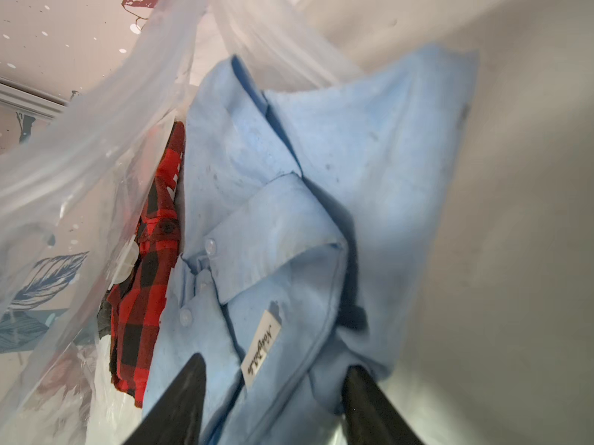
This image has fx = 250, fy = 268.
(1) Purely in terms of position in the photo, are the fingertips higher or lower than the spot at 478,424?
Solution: The fingertips are higher in the photo.
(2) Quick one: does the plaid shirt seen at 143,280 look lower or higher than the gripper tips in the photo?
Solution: In the photo, the plaid shirt seen at 143,280 appears higher than the gripper tips.
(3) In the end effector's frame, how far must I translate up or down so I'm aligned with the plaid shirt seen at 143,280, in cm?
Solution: Shift 9.8 cm down.
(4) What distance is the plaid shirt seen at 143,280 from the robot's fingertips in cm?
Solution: Distance is 24.4 cm.
